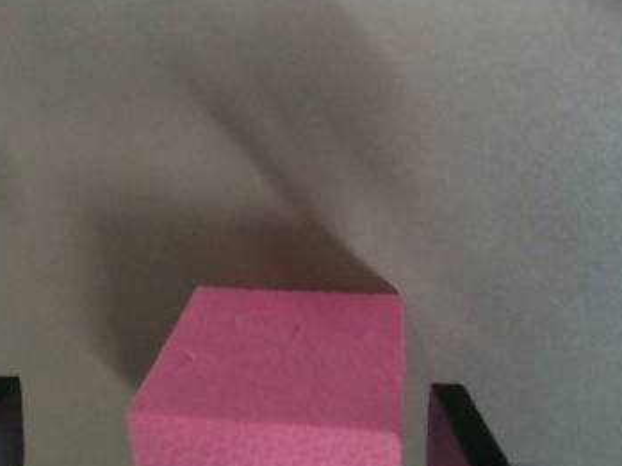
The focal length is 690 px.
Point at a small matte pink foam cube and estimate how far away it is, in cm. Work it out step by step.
Location: (266, 413)
Edge pixels: (130, 432), (400, 432)
Size in the image = 400 − 130 = 270 px
Real size ≈ 5.9 cm
Distance from the camera = focal length × real size ÷ size in the image = 690 × 5.9 ÷ 270 = 15.1 cm
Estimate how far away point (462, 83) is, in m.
0.175
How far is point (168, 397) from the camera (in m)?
0.157
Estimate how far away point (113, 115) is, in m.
0.192
